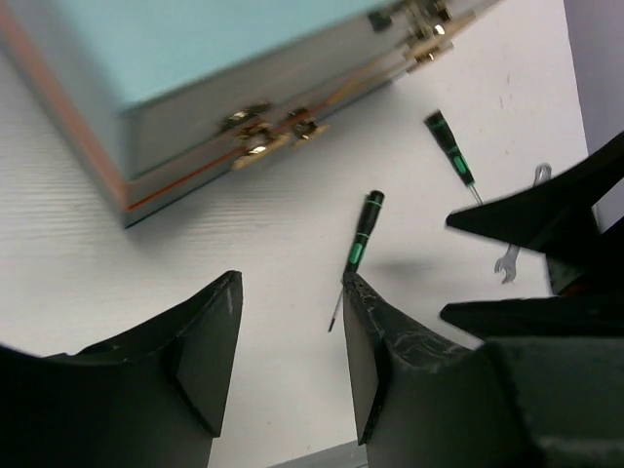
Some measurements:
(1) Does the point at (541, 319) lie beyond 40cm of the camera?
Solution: no
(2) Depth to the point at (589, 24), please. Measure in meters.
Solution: approx. 0.63m
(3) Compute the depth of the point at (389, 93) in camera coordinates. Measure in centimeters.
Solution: approx. 43cm
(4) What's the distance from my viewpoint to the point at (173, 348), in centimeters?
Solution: approx. 8cm
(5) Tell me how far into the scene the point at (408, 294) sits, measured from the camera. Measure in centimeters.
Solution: approx. 41cm
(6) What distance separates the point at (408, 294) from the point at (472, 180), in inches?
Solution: approx. 7in
